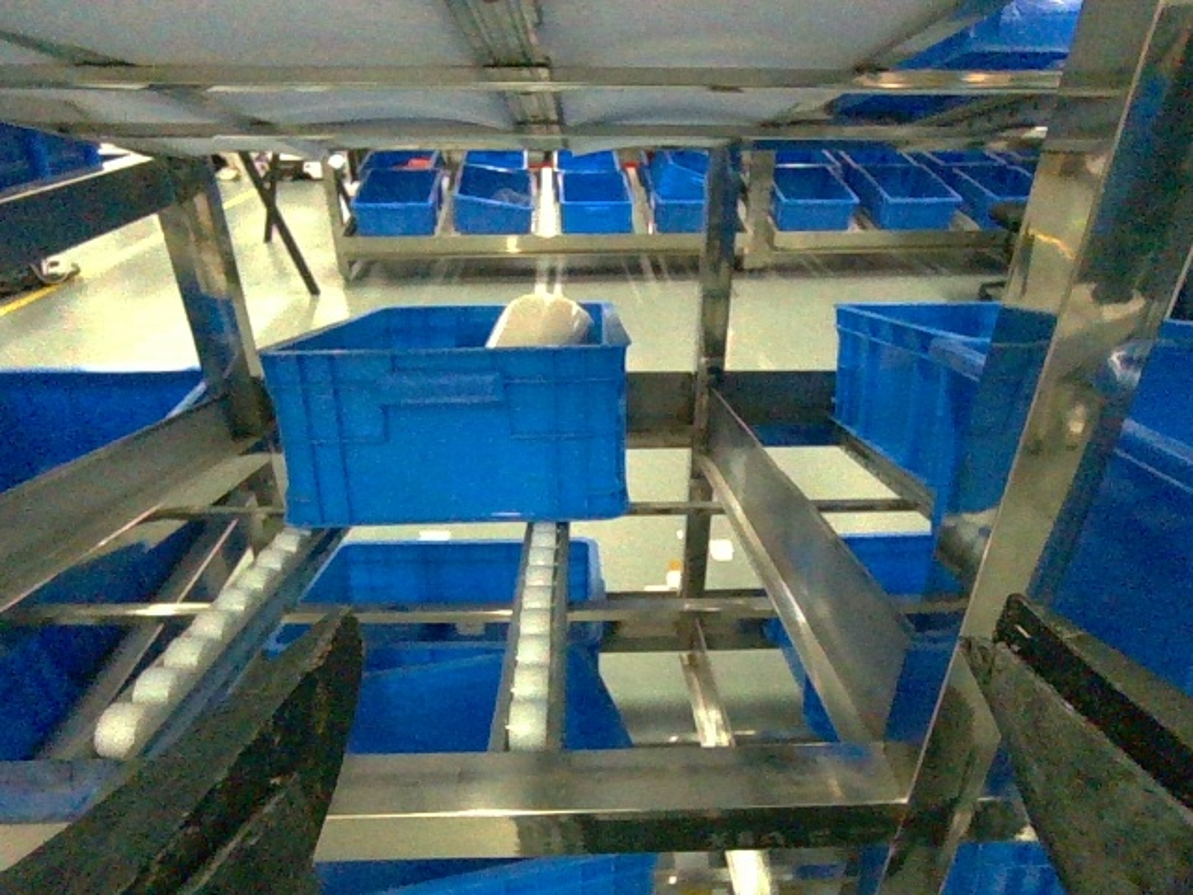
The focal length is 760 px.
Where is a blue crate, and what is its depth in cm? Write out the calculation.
Location: (407, 420)
Endpoints: (278, 420), (625, 408)
Size in the image = √((625 - 278)² + (420 - 408)²) = 347 px
Real size ≈ 30.0 cm
Distance from the camera = focal length · real size / size in the image = 760 · 30.0 / 347 = 65.7 cm
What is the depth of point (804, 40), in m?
0.393
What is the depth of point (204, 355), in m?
1.000
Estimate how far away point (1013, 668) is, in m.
0.097
